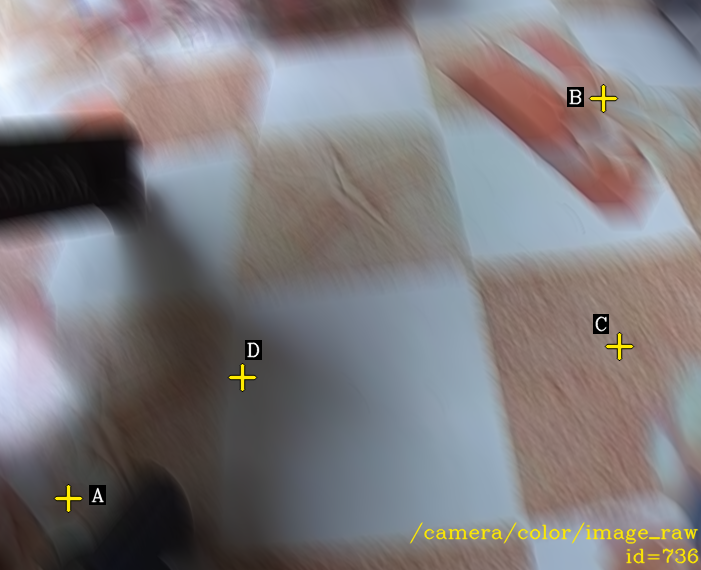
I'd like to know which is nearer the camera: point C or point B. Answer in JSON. {"result": "point C"}
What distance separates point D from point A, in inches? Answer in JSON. {"result_in": 2.0}
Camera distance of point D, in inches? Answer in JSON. {"result_in": 5.4}
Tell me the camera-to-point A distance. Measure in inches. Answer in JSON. {"result_in": 4.7}
